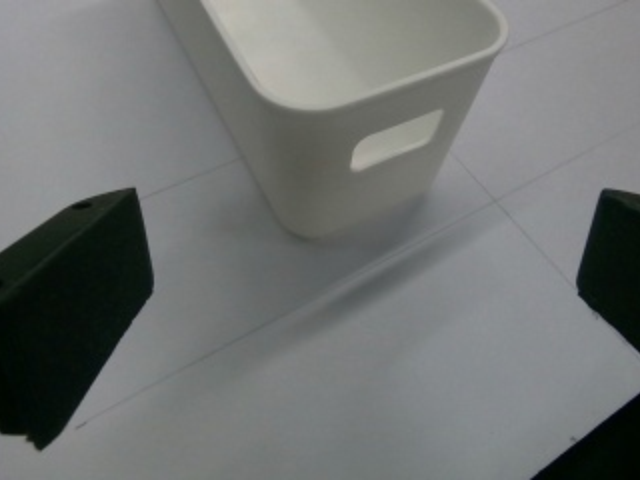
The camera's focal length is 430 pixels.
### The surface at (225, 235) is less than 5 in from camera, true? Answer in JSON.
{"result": false}

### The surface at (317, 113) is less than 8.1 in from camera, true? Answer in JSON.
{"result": true}

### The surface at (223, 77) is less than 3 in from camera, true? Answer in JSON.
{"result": false}

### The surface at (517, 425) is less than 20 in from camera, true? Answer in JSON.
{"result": true}

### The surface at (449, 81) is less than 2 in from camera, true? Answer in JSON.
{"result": false}

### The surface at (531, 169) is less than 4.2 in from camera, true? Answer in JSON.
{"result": false}

